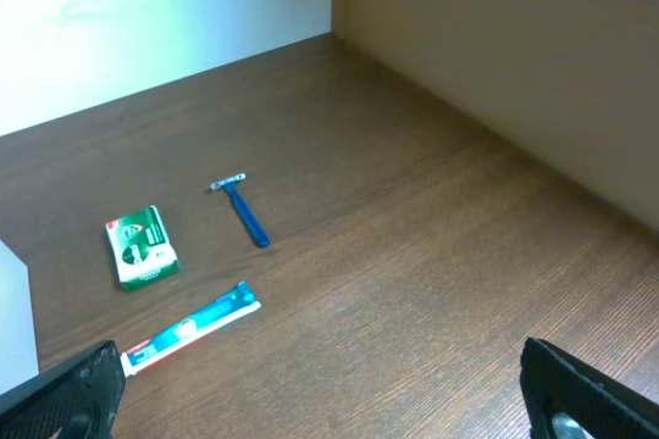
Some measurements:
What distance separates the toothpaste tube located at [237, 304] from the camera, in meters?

The toothpaste tube located at [237, 304] sits about 0.384 m away.

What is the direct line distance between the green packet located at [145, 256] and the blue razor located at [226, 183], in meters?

My estimate is 0.142 m.

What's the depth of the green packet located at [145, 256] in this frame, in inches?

Roughly 15.8 in.

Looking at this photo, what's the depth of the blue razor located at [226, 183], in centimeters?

50.0 cm or so.

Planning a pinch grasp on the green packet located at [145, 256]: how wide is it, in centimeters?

That'd be about 5.5 cm.

